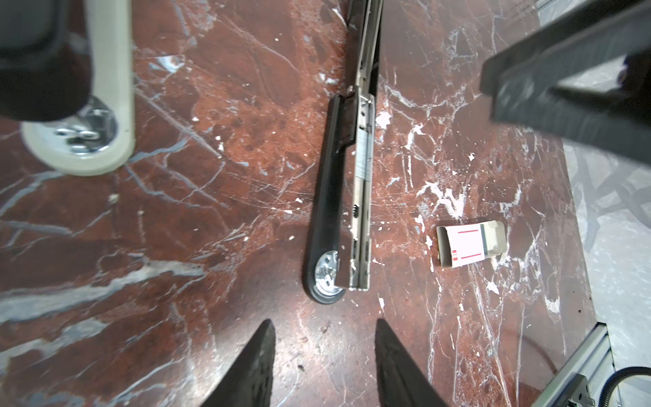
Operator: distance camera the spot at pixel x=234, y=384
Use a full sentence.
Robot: The distance from the camera to the spot at pixel x=234, y=384 comes out to 6.3 cm.
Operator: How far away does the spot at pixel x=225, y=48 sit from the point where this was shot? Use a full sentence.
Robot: Along the camera's viewing axis, the spot at pixel x=225, y=48 is 15.4 cm out.
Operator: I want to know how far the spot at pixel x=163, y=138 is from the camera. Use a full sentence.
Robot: The distance from the camera to the spot at pixel x=163, y=138 is 13.0 cm.
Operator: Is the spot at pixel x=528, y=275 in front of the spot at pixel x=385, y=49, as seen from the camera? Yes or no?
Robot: no
